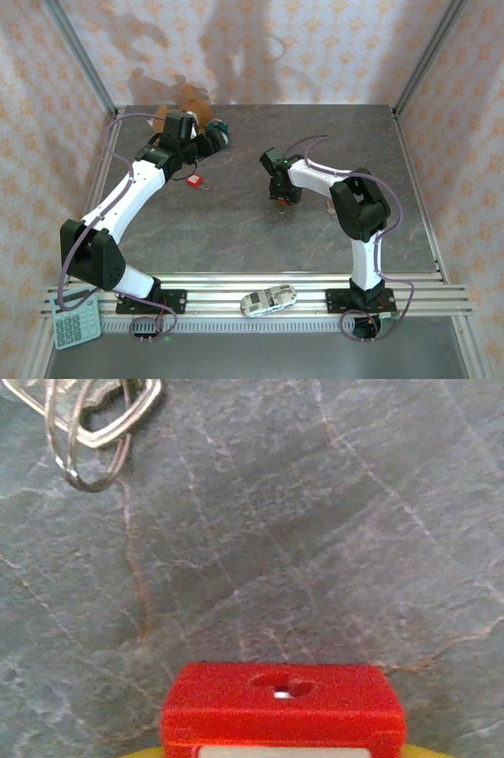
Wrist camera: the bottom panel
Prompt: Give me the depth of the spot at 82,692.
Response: The camera is 3.6 inches from the spot at 82,692.

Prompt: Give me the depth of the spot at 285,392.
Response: The camera is 3.1 inches from the spot at 285,392.

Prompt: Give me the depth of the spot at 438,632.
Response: The camera is 3.3 inches from the spot at 438,632.

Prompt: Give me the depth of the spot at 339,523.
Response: The camera is 3.3 inches from the spot at 339,523.

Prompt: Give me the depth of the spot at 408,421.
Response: The camera is 3.1 inches from the spot at 408,421.

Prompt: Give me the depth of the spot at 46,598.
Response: The camera is 3.5 inches from the spot at 46,598.

